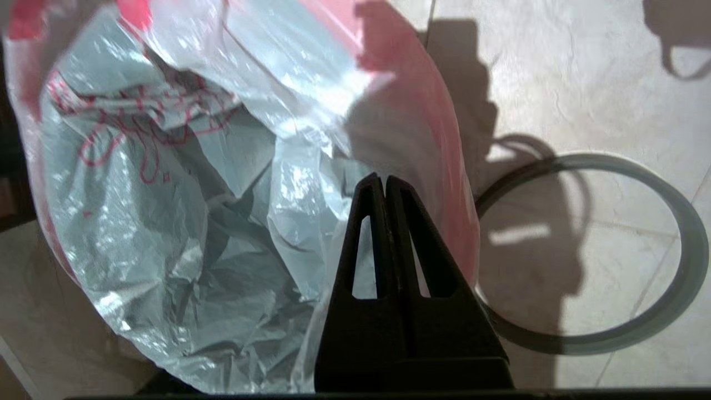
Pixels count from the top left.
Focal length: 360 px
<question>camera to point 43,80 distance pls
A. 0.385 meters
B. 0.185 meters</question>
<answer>B</answer>
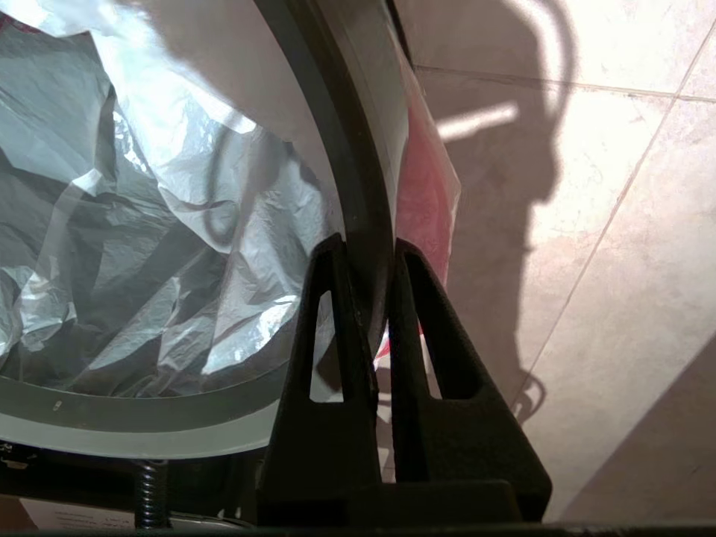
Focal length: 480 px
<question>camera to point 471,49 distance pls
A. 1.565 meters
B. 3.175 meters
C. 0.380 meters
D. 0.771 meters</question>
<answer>C</answer>
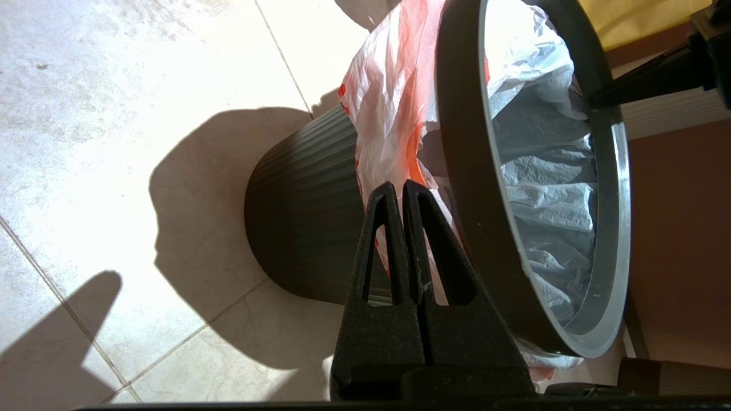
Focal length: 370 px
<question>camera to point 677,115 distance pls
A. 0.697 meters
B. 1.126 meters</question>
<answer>A</answer>
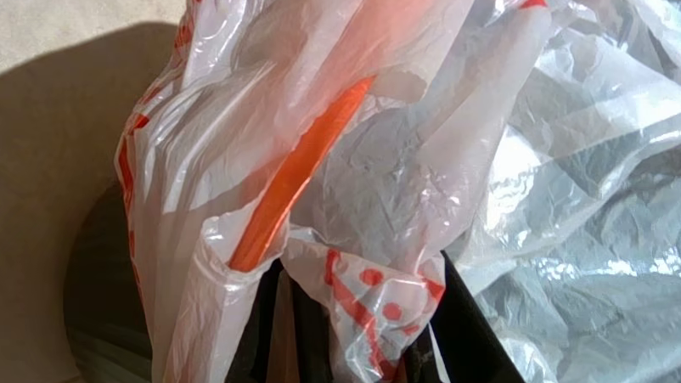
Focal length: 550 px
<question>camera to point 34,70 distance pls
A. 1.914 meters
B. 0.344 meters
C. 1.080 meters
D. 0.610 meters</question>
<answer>B</answer>
